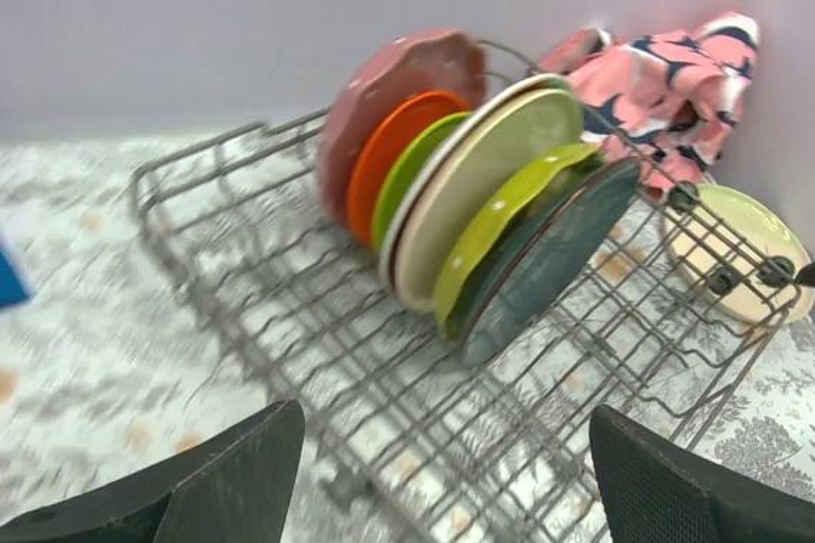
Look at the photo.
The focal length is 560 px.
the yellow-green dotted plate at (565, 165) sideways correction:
right 0.080 metres
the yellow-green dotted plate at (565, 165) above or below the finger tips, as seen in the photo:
above
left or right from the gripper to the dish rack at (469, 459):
right
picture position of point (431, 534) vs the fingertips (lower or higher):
lower
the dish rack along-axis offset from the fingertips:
0.147 metres
